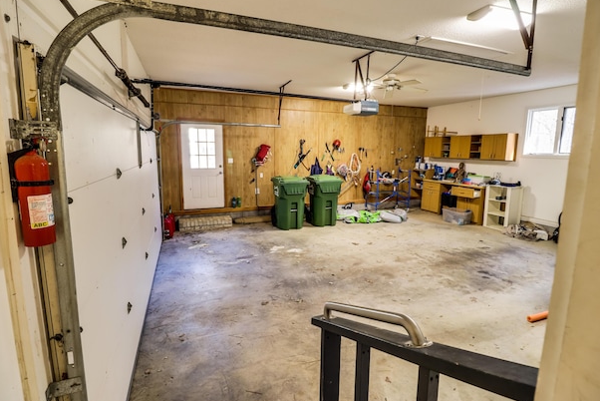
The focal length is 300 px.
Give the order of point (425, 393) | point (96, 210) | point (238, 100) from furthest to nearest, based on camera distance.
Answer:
point (238, 100) → point (96, 210) → point (425, 393)

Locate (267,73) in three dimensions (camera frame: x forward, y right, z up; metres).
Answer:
(4.91, -0.53, 2.07)

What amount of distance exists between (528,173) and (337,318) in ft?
22.7

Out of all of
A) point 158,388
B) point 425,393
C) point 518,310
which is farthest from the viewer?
point 518,310

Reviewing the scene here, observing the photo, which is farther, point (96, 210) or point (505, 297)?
point (505, 297)

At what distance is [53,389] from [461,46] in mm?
4519

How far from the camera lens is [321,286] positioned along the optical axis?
12.2 ft

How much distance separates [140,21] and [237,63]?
5.18 ft

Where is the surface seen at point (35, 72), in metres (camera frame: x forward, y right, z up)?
(1.02, -0.91, 0.44)

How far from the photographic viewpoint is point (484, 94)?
262 inches

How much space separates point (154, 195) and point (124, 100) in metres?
2.17

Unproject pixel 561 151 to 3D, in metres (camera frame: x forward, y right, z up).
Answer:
(5.84, 5.00, 0.95)

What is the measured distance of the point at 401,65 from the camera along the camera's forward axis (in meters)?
4.36

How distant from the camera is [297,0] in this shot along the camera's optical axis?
2.53 meters

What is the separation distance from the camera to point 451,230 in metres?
6.35

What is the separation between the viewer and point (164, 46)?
11.9 feet

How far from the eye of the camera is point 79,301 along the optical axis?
129 cm

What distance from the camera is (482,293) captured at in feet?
11.8

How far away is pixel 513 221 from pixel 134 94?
7358mm

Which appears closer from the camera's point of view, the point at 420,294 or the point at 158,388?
the point at 158,388

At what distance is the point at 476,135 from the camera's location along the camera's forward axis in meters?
7.22

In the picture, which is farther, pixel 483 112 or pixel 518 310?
pixel 483 112

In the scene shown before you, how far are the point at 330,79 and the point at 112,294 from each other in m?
4.71
